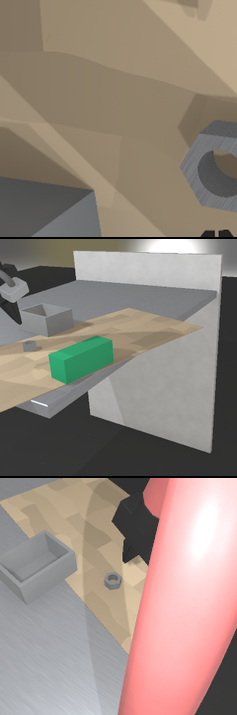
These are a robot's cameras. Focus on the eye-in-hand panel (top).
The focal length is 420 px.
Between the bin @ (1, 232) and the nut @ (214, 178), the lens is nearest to the nut.
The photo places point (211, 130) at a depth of 16.4cm.
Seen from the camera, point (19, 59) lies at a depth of 23.0cm.
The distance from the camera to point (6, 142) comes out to 25.5cm.
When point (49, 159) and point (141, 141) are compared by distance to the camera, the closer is point (141, 141).
